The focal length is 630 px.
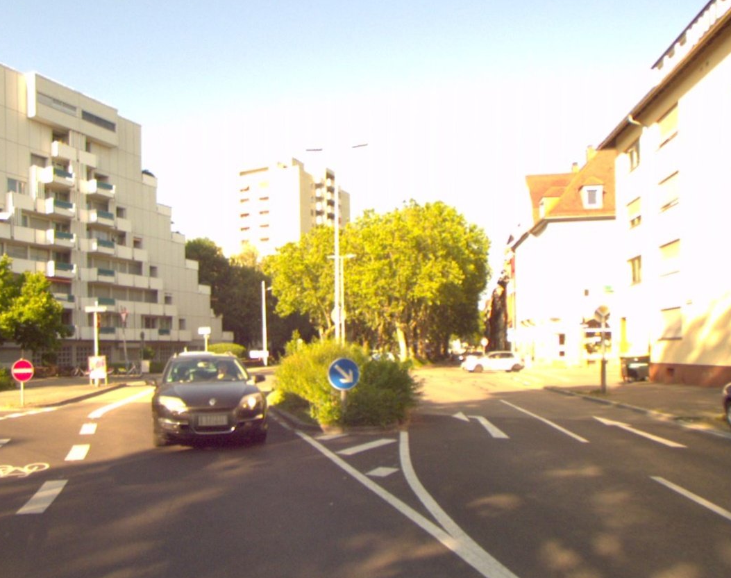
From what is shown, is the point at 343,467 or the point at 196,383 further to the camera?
the point at 196,383

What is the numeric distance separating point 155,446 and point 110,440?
2285 mm

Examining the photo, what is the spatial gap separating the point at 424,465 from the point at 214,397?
326cm

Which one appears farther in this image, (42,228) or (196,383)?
(42,228)

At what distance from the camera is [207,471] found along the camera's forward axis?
813 centimetres

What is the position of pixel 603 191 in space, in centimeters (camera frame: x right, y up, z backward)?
(1731, 706, -5236)

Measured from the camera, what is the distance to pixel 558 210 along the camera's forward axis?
51.7 meters

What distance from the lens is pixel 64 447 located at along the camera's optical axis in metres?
10.0

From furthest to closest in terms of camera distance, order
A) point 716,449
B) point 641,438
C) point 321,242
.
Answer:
point 321,242 → point 641,438 → point 716,449

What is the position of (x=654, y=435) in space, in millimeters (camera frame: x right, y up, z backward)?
(5614, -2985, -13429)

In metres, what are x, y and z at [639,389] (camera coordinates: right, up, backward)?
(10.36, -4.07, -26.35)

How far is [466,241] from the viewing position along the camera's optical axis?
71.8 meters

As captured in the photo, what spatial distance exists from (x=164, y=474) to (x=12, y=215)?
1986 inches

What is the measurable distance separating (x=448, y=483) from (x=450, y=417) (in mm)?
7898

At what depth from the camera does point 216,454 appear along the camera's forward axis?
9.24 meters

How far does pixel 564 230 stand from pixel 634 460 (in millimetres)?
43719

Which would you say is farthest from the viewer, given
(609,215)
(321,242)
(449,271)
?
(321,242)

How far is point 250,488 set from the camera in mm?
7154

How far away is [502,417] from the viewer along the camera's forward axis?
15692 millimetres

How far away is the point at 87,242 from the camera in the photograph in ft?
187

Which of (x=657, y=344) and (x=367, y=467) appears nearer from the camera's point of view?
(x=367, y=467)

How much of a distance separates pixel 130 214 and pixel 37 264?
13.9 meters

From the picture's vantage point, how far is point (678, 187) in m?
28.7
